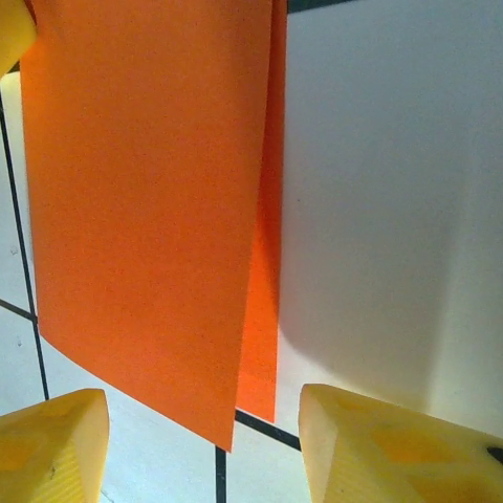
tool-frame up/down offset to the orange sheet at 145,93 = 62 mm up.
